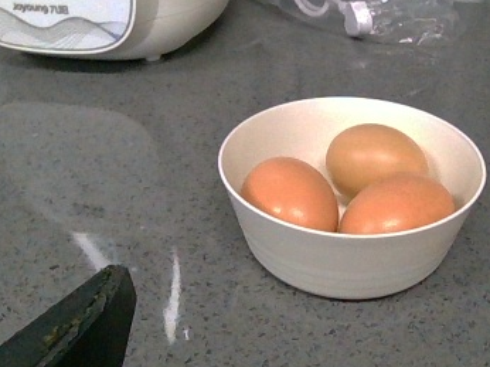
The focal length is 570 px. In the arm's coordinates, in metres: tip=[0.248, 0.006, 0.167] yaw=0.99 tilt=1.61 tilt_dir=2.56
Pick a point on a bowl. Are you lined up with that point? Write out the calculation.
Bowl: pixel (326, 264)
Spot straight below the gripper: below the image
Error right in the image ≈ -0.003 m
Error up in the image ≈ 0.095 m
Image right, in the arm's axes = (cos(yaw), sin(yaw)) = (cos(0.99), sin(0.99)) = (0.549, 0.836)
Image up, in the arm's axes = (-sin(yaw), cos(yaw)) = (-0.836, 0.549)
Move = error right · image right + error up · image up = -0.003 · (0.549, 0.836) + 0.095 · (-0.836, 0.549) = (-0.081, 0.050) m
Target = tip + move = (0.248, 0.006) + (-0.081, 0.050) = (0.167, 0.056) m
Distance to move = √((-0.081)² + 0.050²) = 0.095 m
Lined up (within 0.02 m)? 0.095 ≥ 0.02, so no
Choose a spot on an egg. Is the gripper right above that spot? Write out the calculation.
Egg: pixel (282, 186)
Spot straight below the gripper: below the image
Error right in the image ≈ -0.020 m
Error up in the image ≈ 0.129 m
Image right, in the arm's axes = (cos(yaw), sin(yaw)) = (cos(0.99), sin(0.99)) = (0.549, 0.836)
Image up, in the arm's axes = (-sin(yaw), cos(yaw)) = (-0.836, 0.549)
Move = error right · image right + error up · image up = -0.020 · (0.549, 0.836) + 0.129 · (-0.836, 0.549) = (-0.119, 0.054) m
Target = tip + move = (0.248, 0.006) + (-0.119, 0.054) = (0.129, 0.060) m
Distance to move = √((-0.119)² + 0.054²) = 0.131 m
Lined up (within 0.02 m)? 0.131 ≥ 0.02, so no
